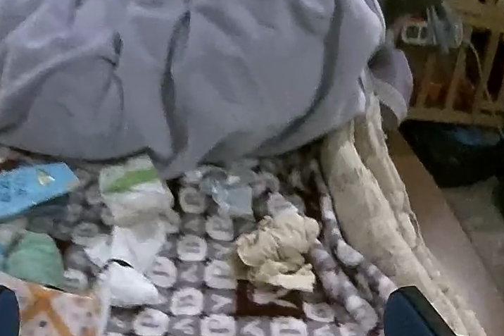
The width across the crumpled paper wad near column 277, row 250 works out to 6 cm.
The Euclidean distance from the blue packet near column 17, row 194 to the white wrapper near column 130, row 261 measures 12 cm.
